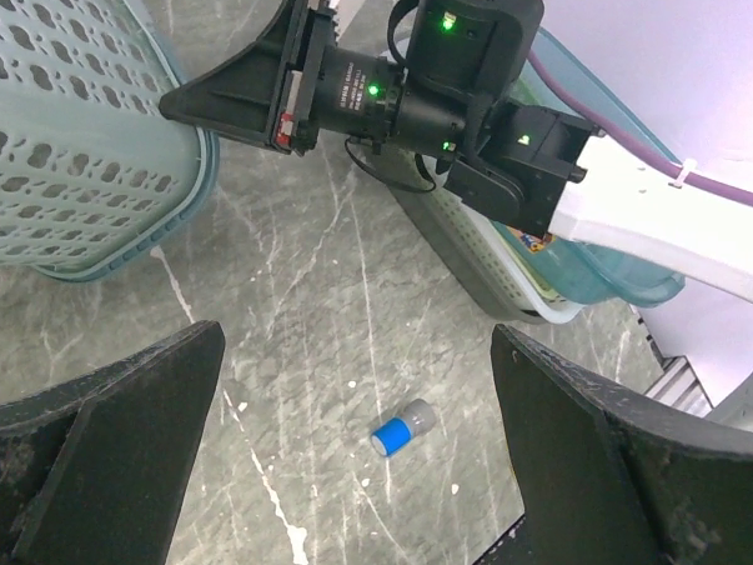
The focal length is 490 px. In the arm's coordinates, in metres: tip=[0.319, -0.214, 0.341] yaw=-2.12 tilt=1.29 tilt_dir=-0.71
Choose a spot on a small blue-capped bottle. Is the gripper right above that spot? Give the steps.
Small blue-capped bottle: pixel (416, 420)
Going straight down, the gripper lands at: (201, 419)
Gap right in the image ≈ 0.204 m
Gap up in the image ≈ 0.006 m
Image right, in the arm's axes = (cos(yaw), sin(yaw)) = (cos(-2.12), sin(-2.12)) = (-0.522, -0.853)
Image up, in the arm's axes = (-sin(yaw), cos(yaw)) = (0.853, -0.522)
Move = gap right · image right + gap up · image up = 0.204 · (-0.522, -0.853) + 0.006 · (0.853, -0.522) = (-0.101, -0.177) m
Goal = tip + move = (0.319, -0.214) + (-0.101, -0.177) = (0.218, -0.391) m
Distance to move = √((-0.101)² + (-0.177)²) = 0.204 m
Lined up (within 0.02 m)? 0.204 ≥ 0.02, so no
